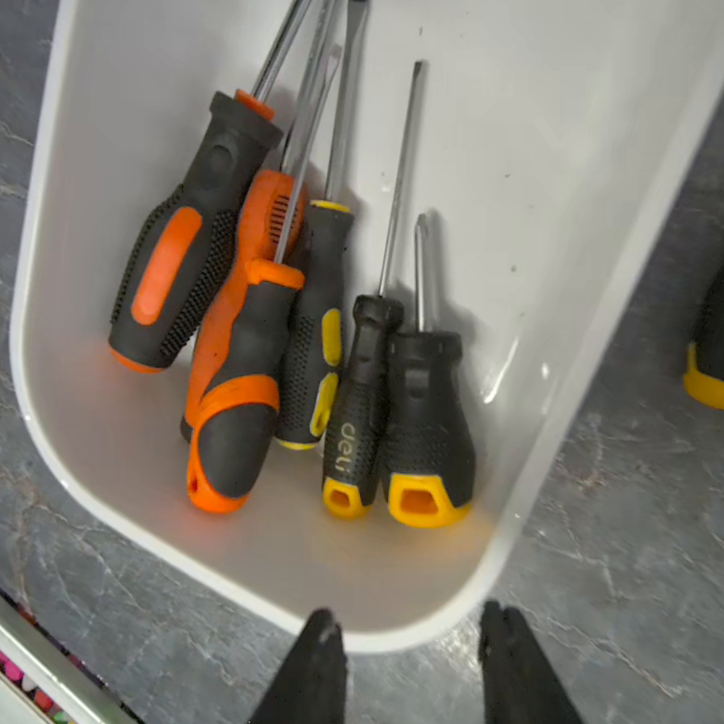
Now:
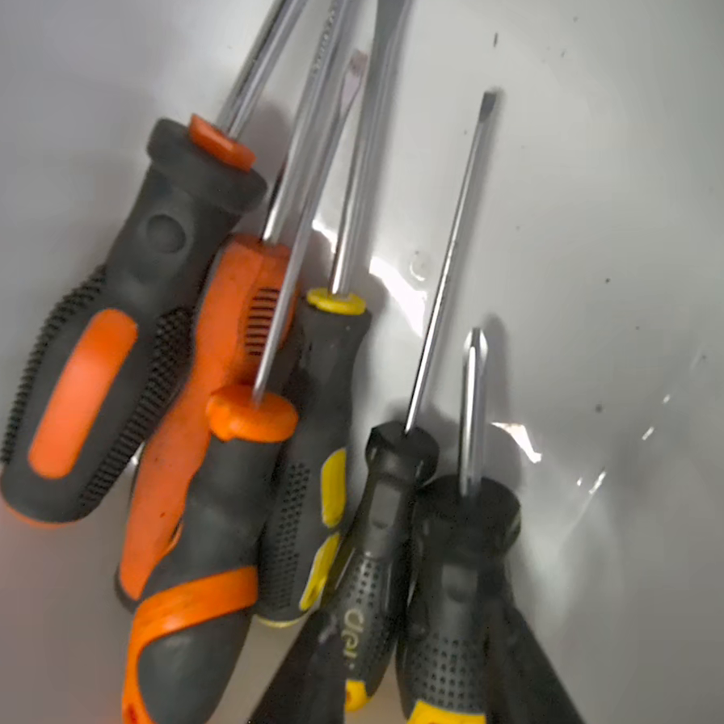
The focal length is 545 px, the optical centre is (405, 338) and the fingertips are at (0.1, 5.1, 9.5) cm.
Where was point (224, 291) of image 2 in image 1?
[256, 198]
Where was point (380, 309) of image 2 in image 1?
[359, 214]
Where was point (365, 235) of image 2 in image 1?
[346, 162]
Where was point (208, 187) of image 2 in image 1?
[248, 124]
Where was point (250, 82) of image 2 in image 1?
[269, 70]
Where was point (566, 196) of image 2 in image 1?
[473, 121]
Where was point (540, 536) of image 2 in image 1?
[482, 378]
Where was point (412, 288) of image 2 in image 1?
[380, 197]
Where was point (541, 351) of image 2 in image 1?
[469, 230]
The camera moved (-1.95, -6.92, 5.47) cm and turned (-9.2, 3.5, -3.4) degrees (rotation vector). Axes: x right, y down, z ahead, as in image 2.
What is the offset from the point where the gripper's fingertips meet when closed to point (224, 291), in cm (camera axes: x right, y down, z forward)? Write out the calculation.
Same point in image 1: (256, 198)
Lens distortion: small
With the camera's turn undone = (256, 198) rotated by (9.2, -3.5, 3.4) degrees = (222, 85)
Disparity in y = 85 - 291 = -206 px
Pixels from centre = 85 - 338 = -253 px
Depth = (focal length × move down - pixels from centre × move ahead) / disparity = (545 × (-6.92) - (-253) × 5.47) / (-206) = (-3771.4 - (-1383.91)) / (-206) = -2387.49 / (-206) = 11.6 cm
Right of the camera = (x - centre x) × depth / focal length = (224 - 405) × 11.6 / 545 = -3.9 cm
Down from the camera = (y - centre y) × depth / focal length = (291 - 338) × 11.6 / 545 = -1.0 cm
From the fingertips = (right, down, depth) - fingertips = (-3.9, -1.0, 11.6) - (0.1, 5.1, 9.5) = (-4.0, -6.1, 2.1) cm
Would closing now pinch that exact spot? no
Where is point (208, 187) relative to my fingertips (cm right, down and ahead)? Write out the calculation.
Same point in image 1: (248, 124)
Lens distortion: small, but non-square pixels can throw off triangulation
Depth ≈ 10.8 cm
Right of the camera ≈ -3.9 cm
Down from the camera ≈ -2.8 cm
From the fingertips = (right, down, depth) - fingertips = (-3.9, -2.8, 10.8) - (0.1, 5.1, 9.5) = (-4.0, -7.9, 1.3) cm
Would closing now pinch that exact spot? no
